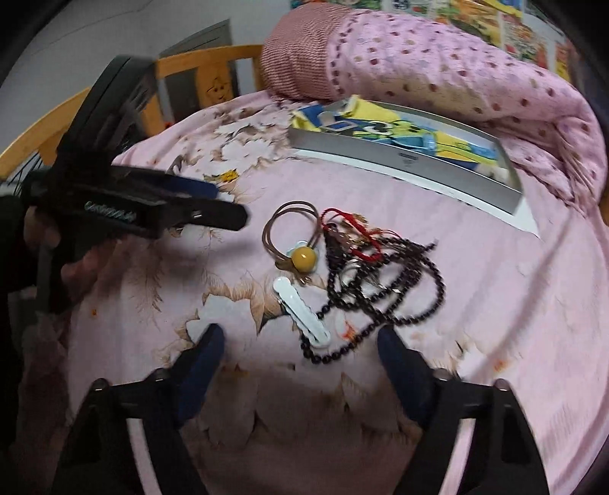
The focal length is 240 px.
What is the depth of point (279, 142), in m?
0.327
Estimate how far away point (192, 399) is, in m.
0.072
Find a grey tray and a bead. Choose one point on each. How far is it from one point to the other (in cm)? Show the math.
Grey tray: pixel (421, 165), depth ≈ 24.2 cm
Bead: pixel (303, 256), depth ≈ 16.4 cm
Gap in the image plane ≈ 18.8 cm
Depth gap = 24.2 - 16.4 = 7.8 cm
Straight-line distance = sqrt(gap in the image plane^2 + depth gap^2) = sqrt(18.8^2 + 7.8^2) = 20.4 cm
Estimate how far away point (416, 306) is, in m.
0.144
